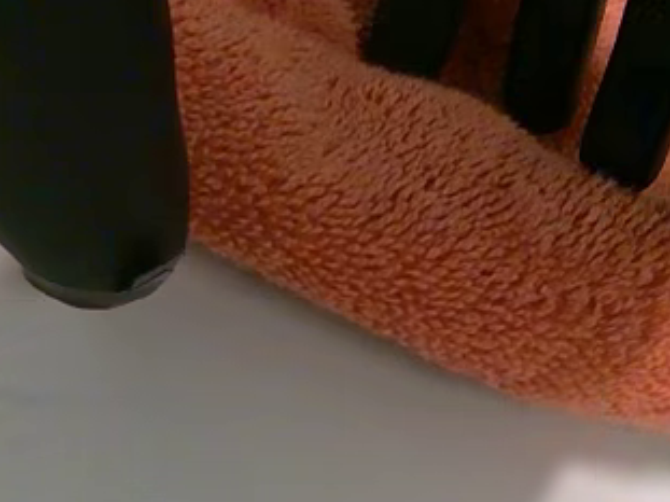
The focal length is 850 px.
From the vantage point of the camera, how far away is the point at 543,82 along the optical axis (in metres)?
0.145

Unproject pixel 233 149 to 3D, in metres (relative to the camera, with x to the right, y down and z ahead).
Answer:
(-0.014, -0.014, 0.123)

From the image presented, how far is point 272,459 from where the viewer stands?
11.4 centimetres

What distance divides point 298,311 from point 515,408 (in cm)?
4.1

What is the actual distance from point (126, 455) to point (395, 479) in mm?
37

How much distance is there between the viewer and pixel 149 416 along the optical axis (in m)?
0.111

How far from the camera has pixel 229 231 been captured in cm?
12.6

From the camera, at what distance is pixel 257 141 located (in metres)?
0.123

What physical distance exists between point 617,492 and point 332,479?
2.12 inches

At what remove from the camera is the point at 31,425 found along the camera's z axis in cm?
10.4

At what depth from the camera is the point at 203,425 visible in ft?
0.374

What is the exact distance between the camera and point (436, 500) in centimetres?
12.1

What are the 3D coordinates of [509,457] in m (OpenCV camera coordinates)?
(0.028, 0.033, 0.134)

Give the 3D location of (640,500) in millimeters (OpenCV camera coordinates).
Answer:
(52, 43, 140)

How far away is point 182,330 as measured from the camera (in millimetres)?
124
